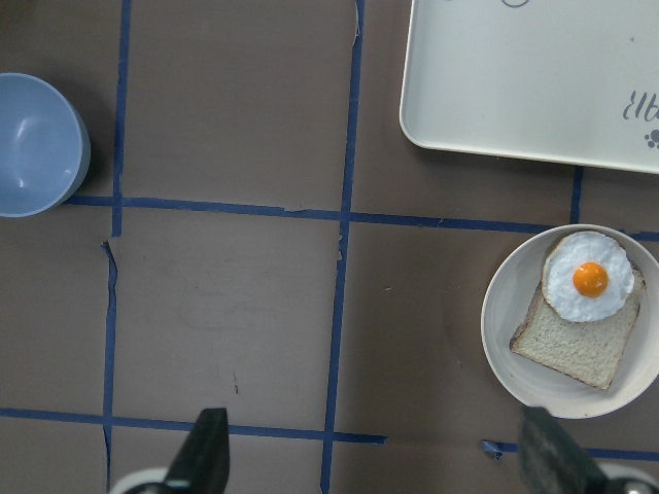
Suppose a grasp at the current spot misses the bread seen at (584, 350). Seen from the camera, which side of the empty grasp is the bread seen at (584, 350) on, left or right?
A) left B) right
Answer:
B)
If someone looks at this photo as it is, which side, right or left, should they search for the plate seen at (536, 385)?
A) right B) left
Answer:
A)
From the camera's view, if a tape measure were pulled out from the bread seen at (584, 350) to reach the gripper, which way would it extend, left or right?
A) left B) right
Answer:
A)
